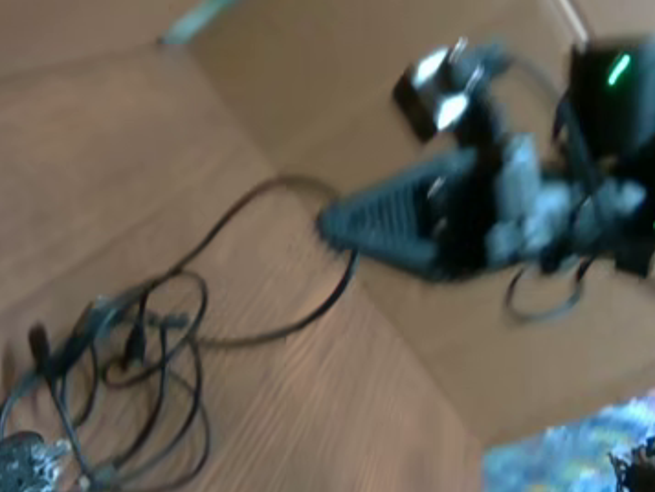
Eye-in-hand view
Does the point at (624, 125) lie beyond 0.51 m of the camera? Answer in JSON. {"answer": false}
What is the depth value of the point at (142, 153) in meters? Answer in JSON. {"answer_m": 0.658}
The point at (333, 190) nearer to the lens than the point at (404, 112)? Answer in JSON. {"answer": false}
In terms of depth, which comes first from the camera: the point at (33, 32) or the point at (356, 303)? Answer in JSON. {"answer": "point at (33, 32)"}
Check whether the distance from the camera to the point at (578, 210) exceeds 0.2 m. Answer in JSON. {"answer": true}
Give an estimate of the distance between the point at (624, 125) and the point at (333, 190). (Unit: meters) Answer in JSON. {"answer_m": 0.578}
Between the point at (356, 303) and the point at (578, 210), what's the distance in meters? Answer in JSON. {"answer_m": 0.580}
